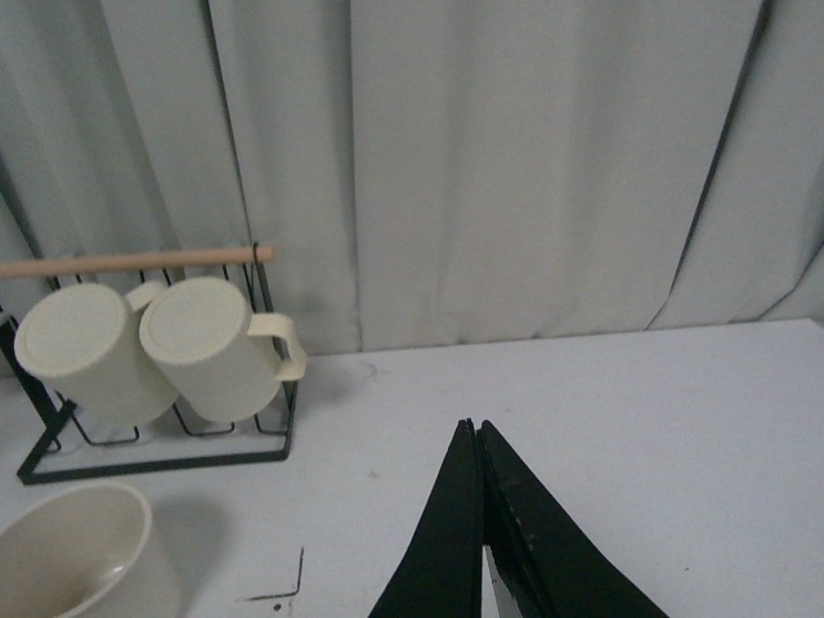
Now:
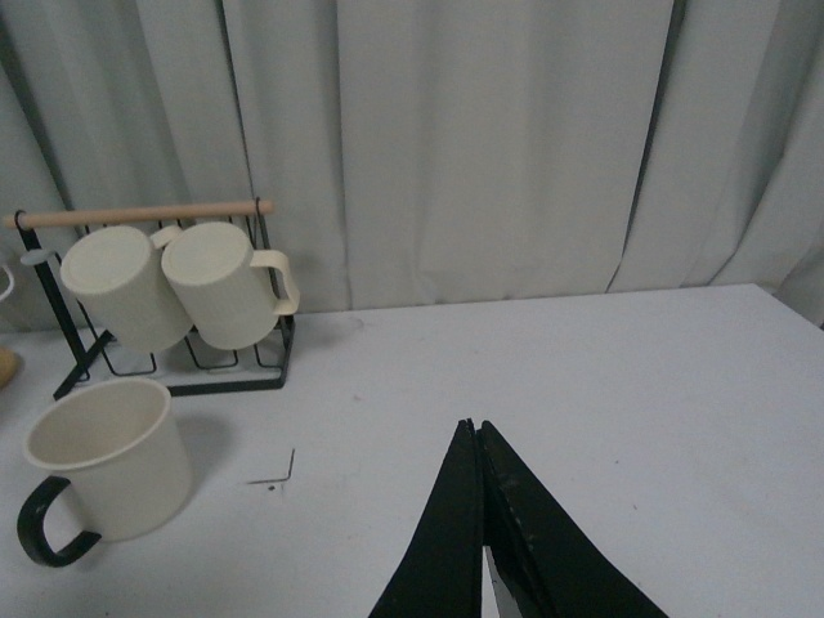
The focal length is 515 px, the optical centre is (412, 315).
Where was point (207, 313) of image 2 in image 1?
[197, 389]
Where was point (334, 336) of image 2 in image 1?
[344, 387]
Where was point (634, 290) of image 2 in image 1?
[678, 327]
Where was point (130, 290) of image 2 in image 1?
[101, 368]
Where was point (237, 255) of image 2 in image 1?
[231, 324]
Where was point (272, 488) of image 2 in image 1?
[278, 607]
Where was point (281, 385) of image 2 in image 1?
[285, 456]
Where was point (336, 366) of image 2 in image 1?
[348, 429]
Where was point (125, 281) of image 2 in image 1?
[94, 359]
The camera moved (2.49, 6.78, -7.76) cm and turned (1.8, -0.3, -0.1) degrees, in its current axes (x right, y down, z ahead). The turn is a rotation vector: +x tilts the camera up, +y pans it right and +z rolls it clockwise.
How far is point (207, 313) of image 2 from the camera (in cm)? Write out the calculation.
In image 1: (197, 389)
Lens distortion: small
Without the rotation = (197, 389) rotated by (-1.8, 0.3, 0.1) degrees = (199, 405)
Parallax in y = 405 − 313 = 92 px
Pixels from centre = 405 − 315 = 90 px
Depth = (focal length × move down − pixels from centre × move ahead) ÷ parallax = (515 × 6.78 − 90 × (-7.76)) ÷ 92 = (3491.7 − (-698.4)) ÷ 92 = 4190.1 ÷ 92 = 45.5 cm
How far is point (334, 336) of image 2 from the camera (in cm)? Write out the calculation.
In image 1: (344, 387)
Lens distortion: small
Without the rotation = (344, 387) rotated by (-1.8, 0.3, 0.1) degrees = (346, 403)
Parallax in y = 403 − 336 = 67 px
Pixels from centre = 403 − 315 = 88 px
Depth = (focal length × move down − pixels from centre × move ahead) ÷ parallax = (515 × 6.78 − 88 × (-7.76)) ÷ 67 = (3491.7 − (-682.88)) ÷ 67 = 4174.58 ÷ 67 = 62.3 cm
